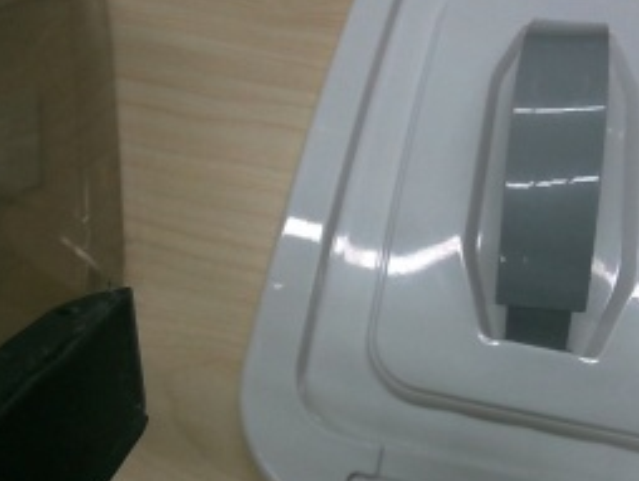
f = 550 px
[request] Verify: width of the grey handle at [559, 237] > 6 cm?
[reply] no
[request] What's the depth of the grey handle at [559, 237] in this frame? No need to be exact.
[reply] roughly 14 cm
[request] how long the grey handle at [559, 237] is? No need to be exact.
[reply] roughly 9 cm
